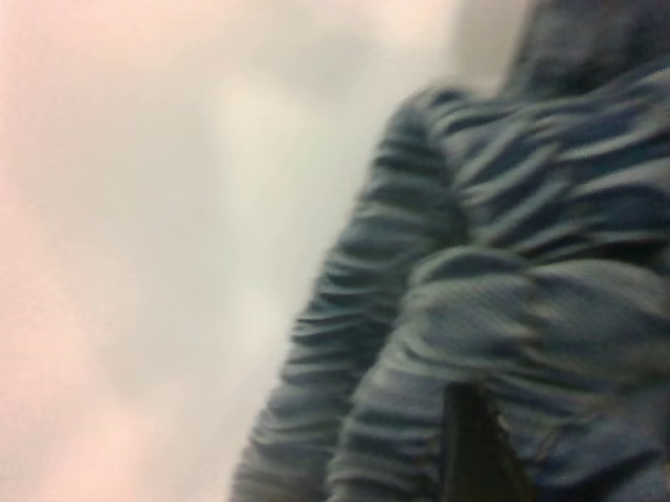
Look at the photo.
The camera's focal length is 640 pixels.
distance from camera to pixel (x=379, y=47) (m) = 0.18
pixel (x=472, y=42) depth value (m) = 0.17
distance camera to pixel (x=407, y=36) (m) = 0.17
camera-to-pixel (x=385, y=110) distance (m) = 0.18
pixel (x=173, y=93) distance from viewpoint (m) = 0.20
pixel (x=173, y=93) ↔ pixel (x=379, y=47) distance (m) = 0.06
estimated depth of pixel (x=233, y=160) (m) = 0.20
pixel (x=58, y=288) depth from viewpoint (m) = 0.22
